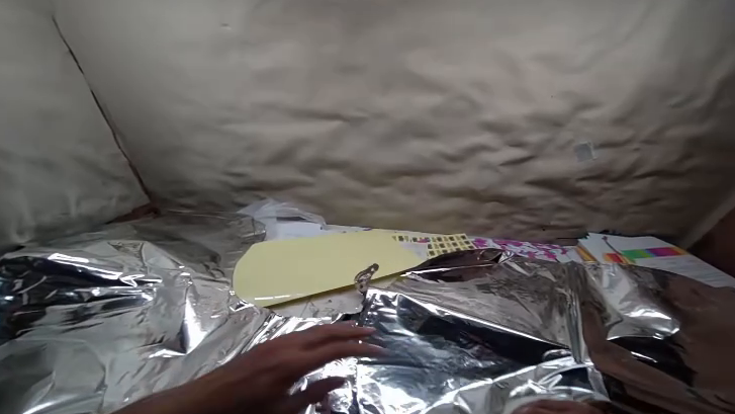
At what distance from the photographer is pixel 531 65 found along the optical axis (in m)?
0.474

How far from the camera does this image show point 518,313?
465 mm

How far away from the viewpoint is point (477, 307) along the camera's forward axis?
1.556 feet

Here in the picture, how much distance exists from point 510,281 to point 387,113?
45.2 cm

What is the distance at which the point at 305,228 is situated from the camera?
2.284 feet

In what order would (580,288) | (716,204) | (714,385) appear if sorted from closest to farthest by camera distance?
(714,385)
(580,288)
(716,204)

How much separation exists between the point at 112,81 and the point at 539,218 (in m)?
0.853

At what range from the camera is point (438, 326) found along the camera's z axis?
420 mm

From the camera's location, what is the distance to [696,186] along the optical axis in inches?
21.97

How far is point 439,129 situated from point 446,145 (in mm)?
38

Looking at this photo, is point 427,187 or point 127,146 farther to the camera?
point 127,146

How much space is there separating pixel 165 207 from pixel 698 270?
1.099 metres

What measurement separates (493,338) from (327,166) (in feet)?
1.575

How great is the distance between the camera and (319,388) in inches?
10.33

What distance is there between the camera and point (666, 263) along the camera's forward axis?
1.709 feet

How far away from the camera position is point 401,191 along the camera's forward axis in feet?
2.140

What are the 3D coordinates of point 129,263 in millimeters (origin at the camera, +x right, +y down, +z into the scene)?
(-363, 119, 514)

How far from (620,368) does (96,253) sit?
0.789 m

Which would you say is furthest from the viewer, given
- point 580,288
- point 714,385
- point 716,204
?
point 716,204

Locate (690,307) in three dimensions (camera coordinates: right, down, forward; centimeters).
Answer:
(50.6, 20.6, 42.7)

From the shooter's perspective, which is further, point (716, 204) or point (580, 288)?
point (716, 204)

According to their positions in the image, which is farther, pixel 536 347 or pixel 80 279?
pixel 80 279

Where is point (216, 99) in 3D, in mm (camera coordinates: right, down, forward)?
(-243, -229, 580)
